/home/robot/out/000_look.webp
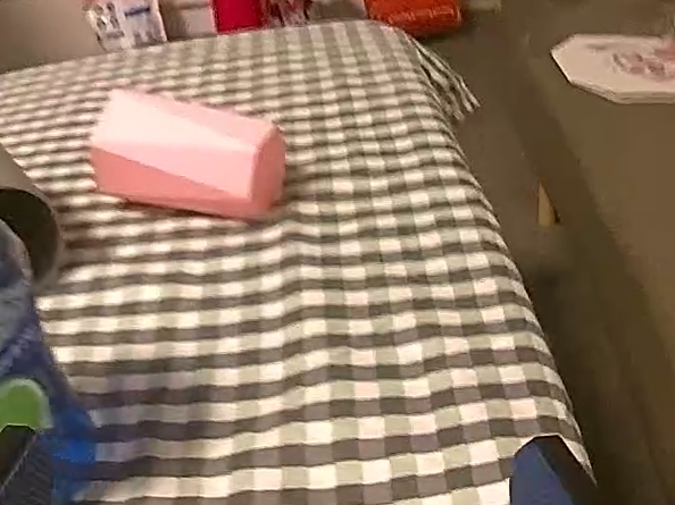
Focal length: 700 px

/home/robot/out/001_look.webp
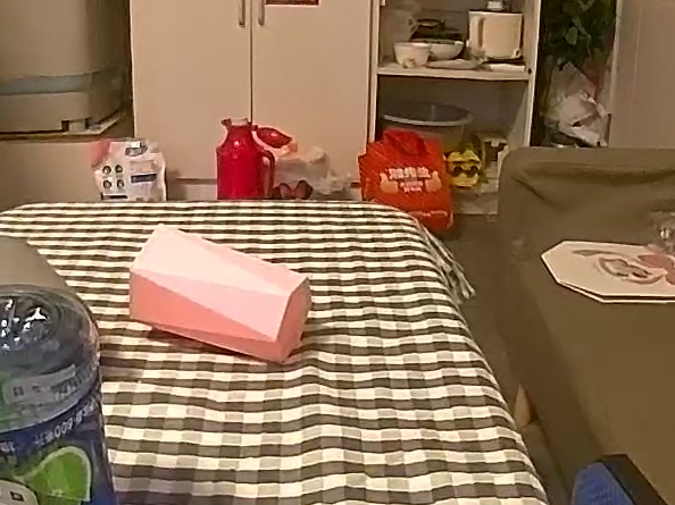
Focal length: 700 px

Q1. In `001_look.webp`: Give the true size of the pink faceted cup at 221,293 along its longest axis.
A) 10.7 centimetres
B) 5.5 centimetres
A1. A)

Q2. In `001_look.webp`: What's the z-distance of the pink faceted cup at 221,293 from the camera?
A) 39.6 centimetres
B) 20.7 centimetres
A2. A)

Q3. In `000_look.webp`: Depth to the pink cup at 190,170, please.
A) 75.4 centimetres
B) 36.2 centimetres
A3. B)

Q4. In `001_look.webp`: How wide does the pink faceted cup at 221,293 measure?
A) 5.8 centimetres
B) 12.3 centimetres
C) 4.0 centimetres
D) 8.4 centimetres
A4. A)

